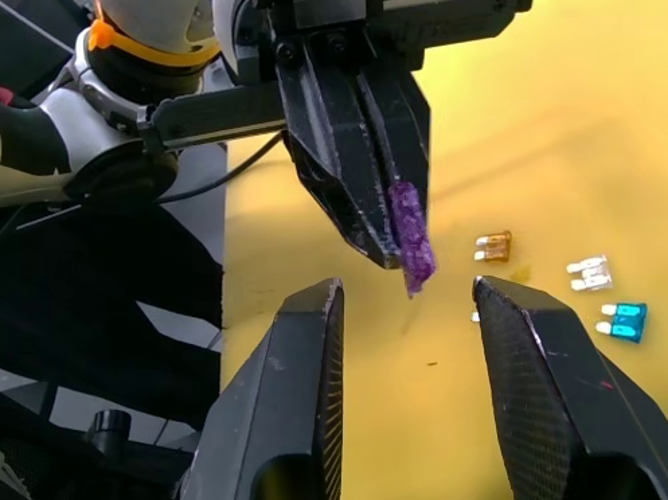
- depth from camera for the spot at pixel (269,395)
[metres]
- approx. 0.065 metres
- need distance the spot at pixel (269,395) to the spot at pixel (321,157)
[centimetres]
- approx. 7.0 centimetres
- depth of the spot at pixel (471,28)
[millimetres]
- approx. 164 millimetres
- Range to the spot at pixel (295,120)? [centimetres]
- approx. 13.4 centimetres
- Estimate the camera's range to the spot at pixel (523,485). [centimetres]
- approx. 7.5 centimetres
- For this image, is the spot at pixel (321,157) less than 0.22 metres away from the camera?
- yes
